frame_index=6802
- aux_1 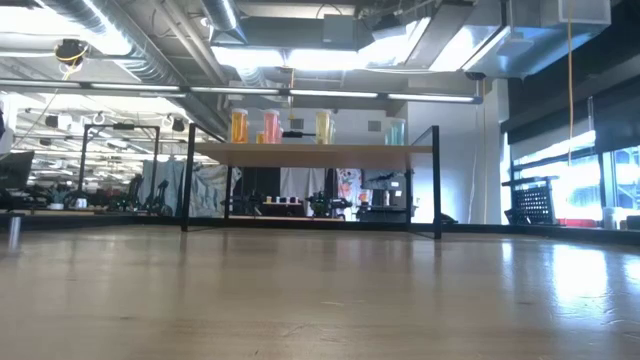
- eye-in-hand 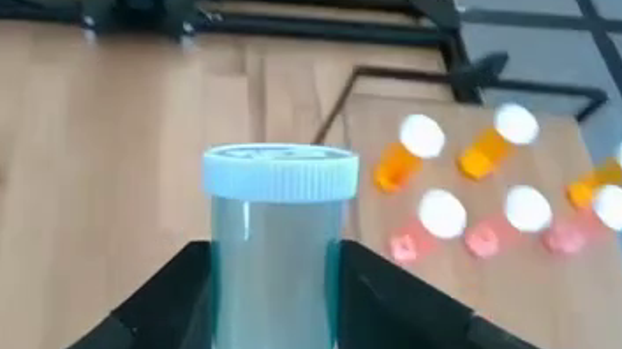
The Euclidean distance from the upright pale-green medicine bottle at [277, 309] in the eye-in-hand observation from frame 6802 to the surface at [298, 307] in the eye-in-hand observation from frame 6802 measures 4 mm.
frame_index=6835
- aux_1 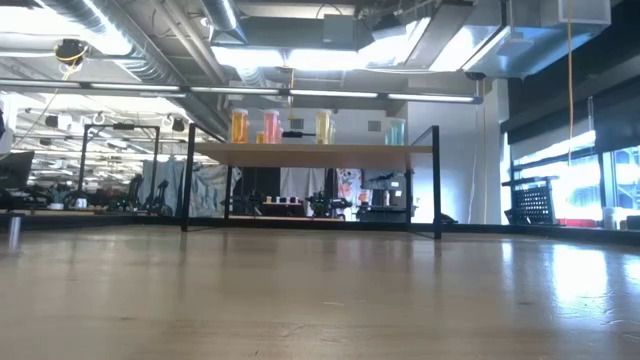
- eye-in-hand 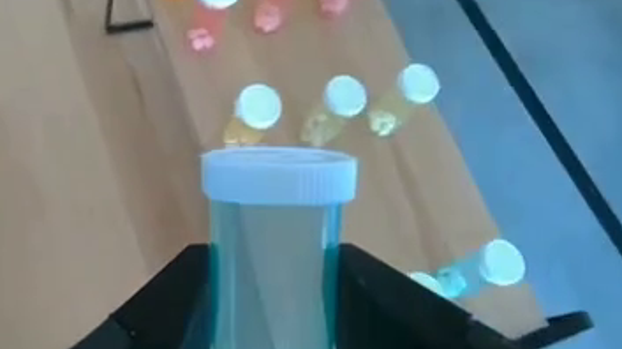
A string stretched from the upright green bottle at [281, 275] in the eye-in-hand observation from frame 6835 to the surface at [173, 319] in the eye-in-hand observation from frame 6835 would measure 26 mm.
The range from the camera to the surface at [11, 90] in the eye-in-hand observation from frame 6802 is 542 mm.
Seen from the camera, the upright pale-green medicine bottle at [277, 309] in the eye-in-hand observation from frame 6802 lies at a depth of 95 mm.
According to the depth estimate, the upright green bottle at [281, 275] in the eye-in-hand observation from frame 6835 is 97 mm from the camera.
